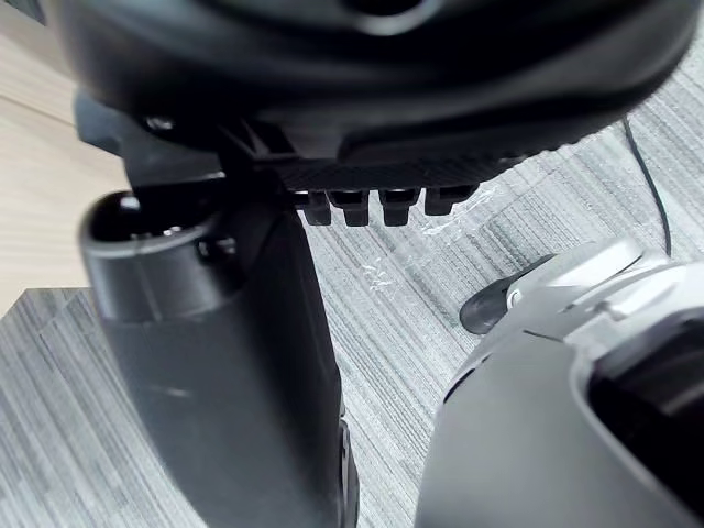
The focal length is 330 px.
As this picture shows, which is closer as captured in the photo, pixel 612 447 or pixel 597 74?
pixel 597 74

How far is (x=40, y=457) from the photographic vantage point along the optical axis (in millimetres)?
775

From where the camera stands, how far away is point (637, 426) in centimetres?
9.0

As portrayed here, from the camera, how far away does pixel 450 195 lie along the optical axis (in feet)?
0.36

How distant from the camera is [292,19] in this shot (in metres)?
0.04

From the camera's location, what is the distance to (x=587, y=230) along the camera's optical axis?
0.50 m

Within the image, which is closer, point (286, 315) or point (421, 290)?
point (286, 315)

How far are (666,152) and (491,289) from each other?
12.29 inches

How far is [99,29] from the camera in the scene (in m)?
0.04

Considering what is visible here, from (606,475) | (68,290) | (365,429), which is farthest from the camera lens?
(68,290)

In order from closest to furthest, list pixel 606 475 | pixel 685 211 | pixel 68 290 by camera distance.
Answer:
pixel 606 475 < pixel 685 211 < pixel 68 290

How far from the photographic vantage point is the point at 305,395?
6.3 cm

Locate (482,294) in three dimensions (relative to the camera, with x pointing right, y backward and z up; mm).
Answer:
(194, -527, -40)

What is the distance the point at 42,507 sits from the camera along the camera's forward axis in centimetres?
77.6

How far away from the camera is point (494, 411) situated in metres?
0.13

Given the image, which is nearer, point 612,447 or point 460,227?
point 612,447

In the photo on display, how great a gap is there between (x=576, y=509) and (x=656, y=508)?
0.050 feet

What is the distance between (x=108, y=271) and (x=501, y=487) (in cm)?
11.0

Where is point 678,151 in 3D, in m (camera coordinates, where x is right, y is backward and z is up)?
(0.455, -0.469, 0.169)

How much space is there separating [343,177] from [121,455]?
934 mm

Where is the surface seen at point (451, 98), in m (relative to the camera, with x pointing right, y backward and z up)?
(0.013, -0.046, 0.023)

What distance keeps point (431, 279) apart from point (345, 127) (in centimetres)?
53.9

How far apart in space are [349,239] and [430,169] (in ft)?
1.78
